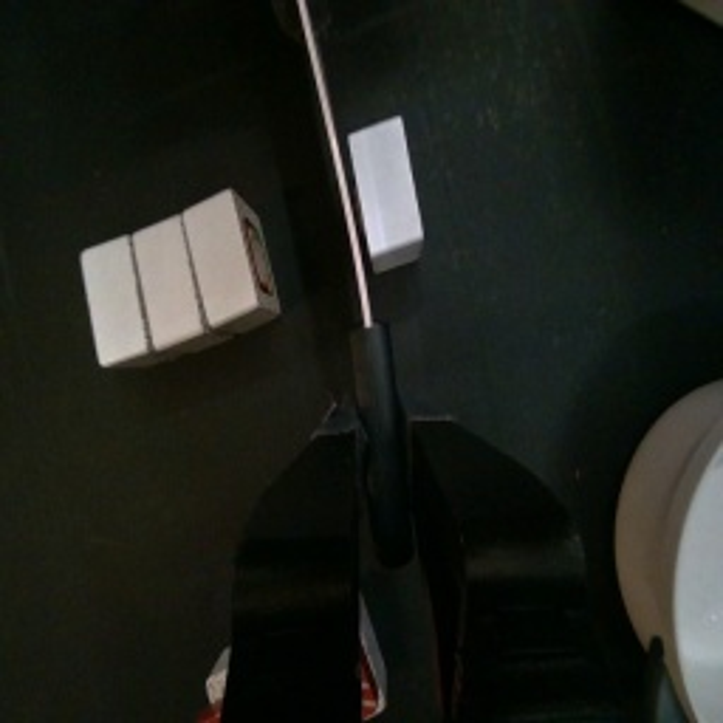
the depth at the point at pixel (182, 275)? Reply in plain English.
Depth: 6.6 in.
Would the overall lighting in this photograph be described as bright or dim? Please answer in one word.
Dim
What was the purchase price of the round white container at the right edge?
The photo cannot show this.
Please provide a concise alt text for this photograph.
A black gripper holds a thin-edged tool with a black handle above a dark surface with white blocks and a round white container.
